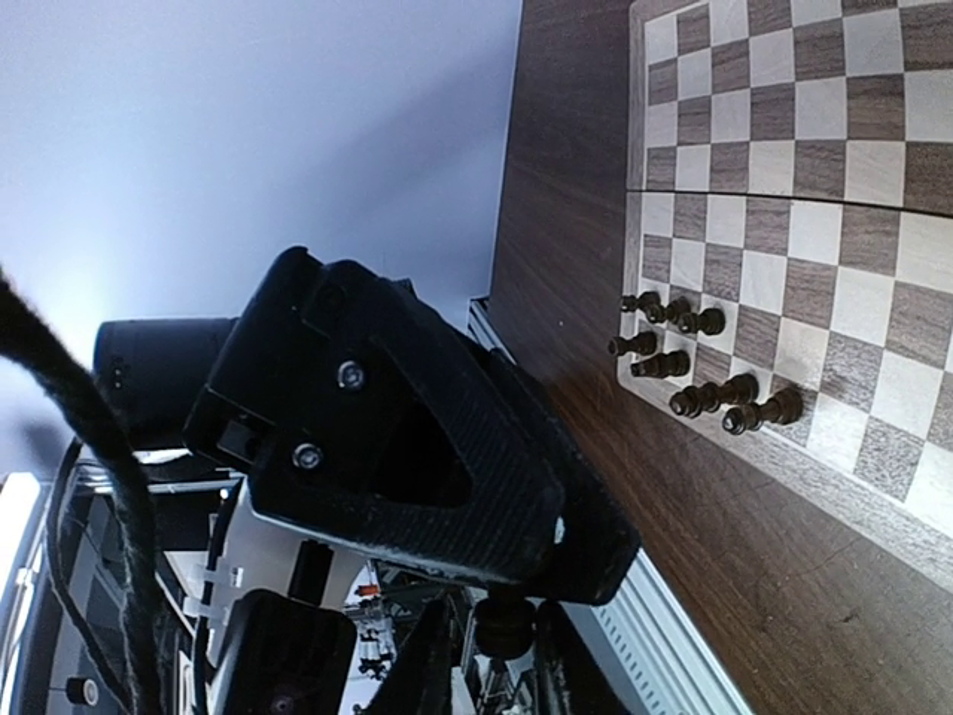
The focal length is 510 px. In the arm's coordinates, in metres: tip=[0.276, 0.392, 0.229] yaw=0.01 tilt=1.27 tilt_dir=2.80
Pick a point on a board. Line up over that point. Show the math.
Board: pixel (792, 134)
Where the gripper would land: (924, 466)
Error right in the picture ≈ -0.068 m
Error up in the picture ≈ 0.149 m
Picture right, in the arm's axes = (cos(yaw), sin(yaw)) = (cos(0.01), sin(0.01)) = (1.000, 0.010)
Picture up, in the arm's axes = (-sin(yaw), cos(yaw)) = (-0.010, 1.000)
Move = error right × picture right + error up × picture up = -0.068 × (1.000, 0.010) + 0.149 × (-0.010, 1.000) = (-0.069, 0.148) m
Goal = tip + move = (0.276, 0.392) + (-0.069, 0.148) = (0.207, 0.540) m
Distance to move = √((-0.069)² + 0.148²) = 0.163 m
Lined up before the move (within 0.02 m)? 0.163 ≥ 0.02, so no
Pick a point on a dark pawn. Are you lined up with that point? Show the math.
Dark pawn: pixel (785, 408)
Where the gripper would land: (924, 466)
Error right in the picture ≈ -0.073 m
Error up in the picture ≈ 0.015 m
Picture right, in the arm's axes = (cos(yaw), sin(yaw)) = (cos(0.01), sin(0.01)) = (1.000, 0.010)
Picture up, in the arm's axes = (-sin(yaw), cos(yaw)) = (-0.010, 1.000)
Move = error right × picture right + error up × picture up = -0.073 × (1.000, 0.010) + 0.015 × (-0.010, 1.000) = (-0.073, 0.014) m
Goal = tip + move = (0.276, 0.392) + (-0.073, 0.014) = (0.203, 0.406) m
Distance to move = √((-0.073)² + 0.014²) = 0.074 m
Lined up (within 0.02 m)? 0.074 ≥ 0.02, so no
